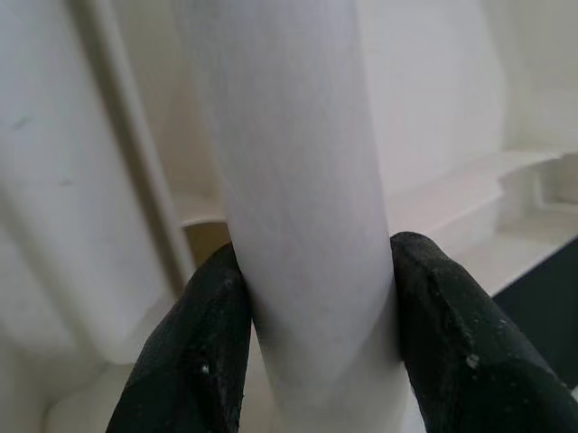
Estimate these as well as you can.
Operator: Distance of pixel 314,246 from the lens in centimeters? Round it.
Robot: It's about 7 cm away.
Operator: Along the viewing direction, how far away is pixel 203,338 in centimeters? Round it.
Robot: 6 cm, roughly.
Operator: How far is pixel 429,411 away from pixel 203,338 in centimeters? Round it.
Robot: The distance is about 5 cm.
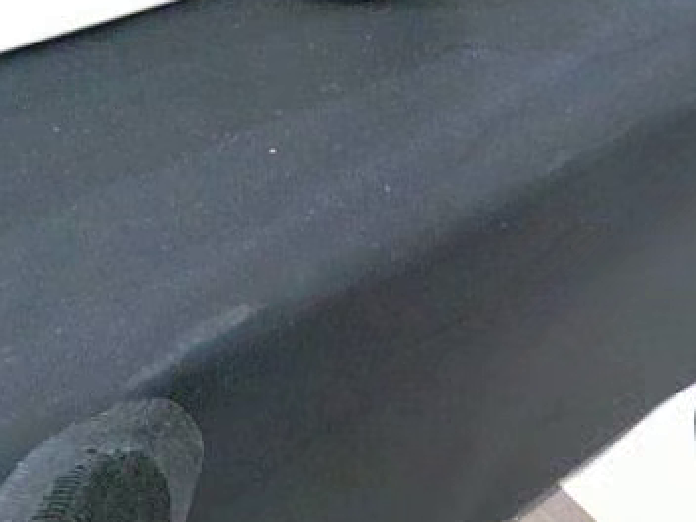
Operator: Distance of pixel 604,32 from the lens in centimeters? Round it.
Robot: It's about 20 cm away.
Operator: Along the viewing direction, how far away is pixel 125,103 in centimeters? Round it.
Robot: 18 cm, roughly.
Operator: How far is pixel 404,139 away from pixel 574,220 in centimeters? Round it.
Robot: The distance is about 4 cm.
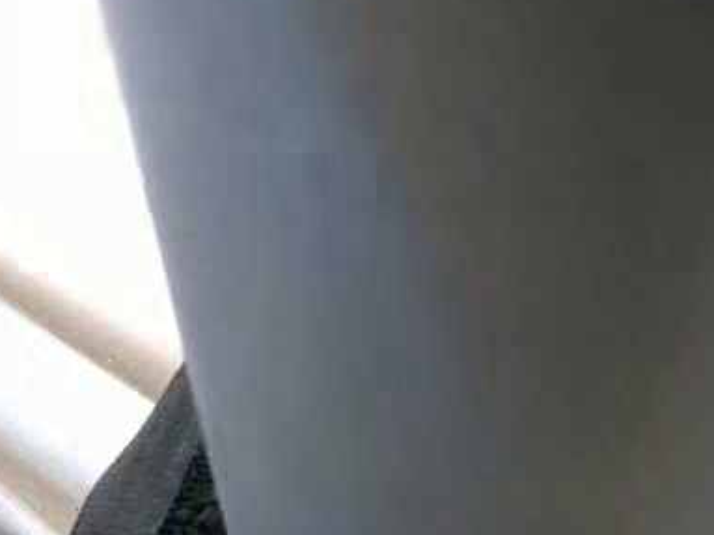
Operator: Distance of pixel 396,396 from the lens in centimeters? Round it.
Robot: It's about 5 cm away.
Operator: Along the viewing direction, how far away is pixel 694,414 in centimeters? Round it.
Robot: 5 cm, roughly.
Operator: How far is pixel 166,507 away from pixel 694,215 in centimeters? Round it.
Robot: The distance is about 5 cm.
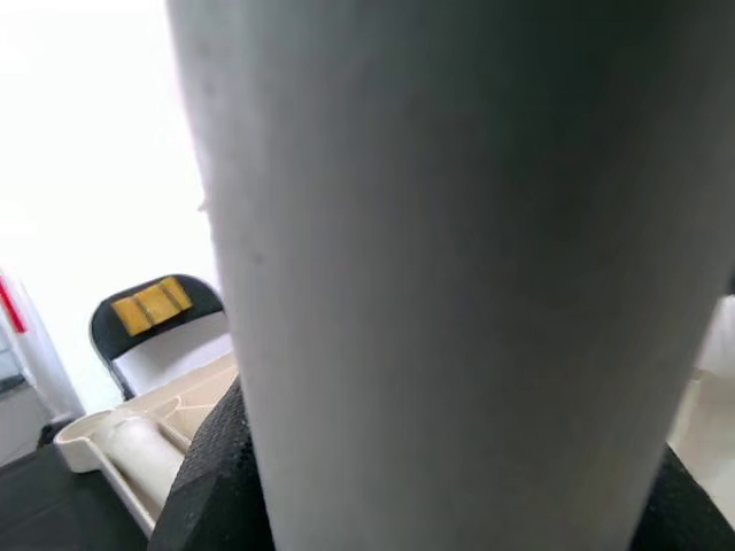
Operator: Distance of pixel 323,377 from the lens in centimeters? Round it.
Robot: It's about 5 cm away.
Operator: Along the viewing direction, how far away is pixel 355,331 in centimeters? Round it.
Robot: 5 cm, roughly.
Operator: How far is pixel 178,505 away from pixel 323,377 in centimeters? Round it.
Robot: The distance is about 3 cm.
